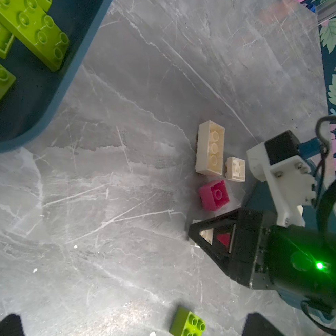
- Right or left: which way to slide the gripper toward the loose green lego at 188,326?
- Right
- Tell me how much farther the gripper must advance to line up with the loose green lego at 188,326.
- 11.4 centimetres
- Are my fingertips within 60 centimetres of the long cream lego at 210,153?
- Yes
